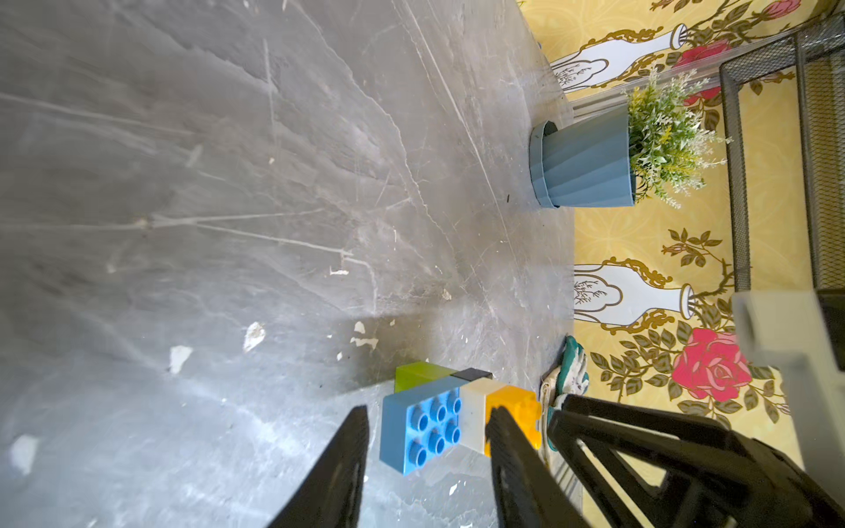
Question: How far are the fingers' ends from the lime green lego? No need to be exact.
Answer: 12 centimeters

